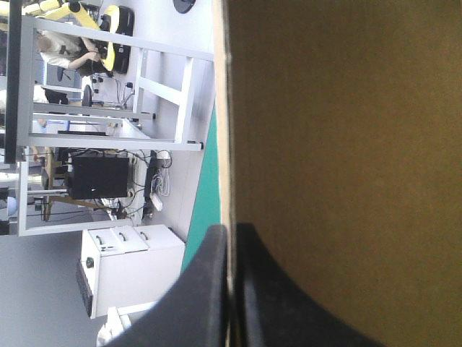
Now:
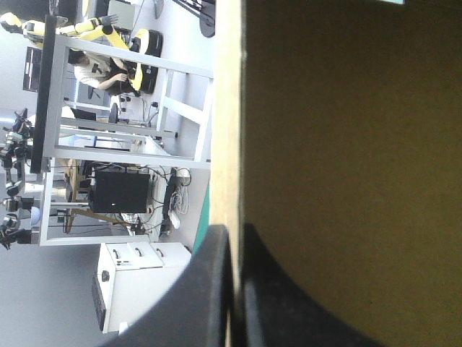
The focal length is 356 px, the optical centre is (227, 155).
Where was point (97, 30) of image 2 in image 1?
[63, 8]
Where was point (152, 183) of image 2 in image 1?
[132, 166]
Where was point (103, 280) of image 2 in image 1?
[88, 266]
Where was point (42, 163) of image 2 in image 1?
[16, 152]
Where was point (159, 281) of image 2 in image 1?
[146, 264]
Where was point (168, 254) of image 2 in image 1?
[152, 237]
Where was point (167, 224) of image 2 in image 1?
[149, 207]
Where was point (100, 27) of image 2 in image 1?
[67, 4]
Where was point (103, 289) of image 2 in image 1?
[88, 276]
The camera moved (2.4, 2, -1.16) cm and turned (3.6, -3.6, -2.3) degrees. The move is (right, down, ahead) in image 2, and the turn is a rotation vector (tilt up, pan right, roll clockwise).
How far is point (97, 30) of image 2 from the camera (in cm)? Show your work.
Same point in image 1: (63, 8)
Lens distortion: small
Without the rotation = (63, 8) rotated by (-3.6, 3.6, 2.3) degrees = (98, 31)
Disparity in x = 98 - 97 = 1 px, too small to triangulate
Estimated depth: about 422.0 cm
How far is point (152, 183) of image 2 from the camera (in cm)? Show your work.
Same point in image 1: (132, 166)
Lens distortion: small
Without the rotation = (132, 166) rotated by (-3.6, 3.6, 2.3) degrees = (154, 185)
Disparity in x = 154 - 152 = 2 px, too small to triangulate
Estimated depth: about 332.4 cm
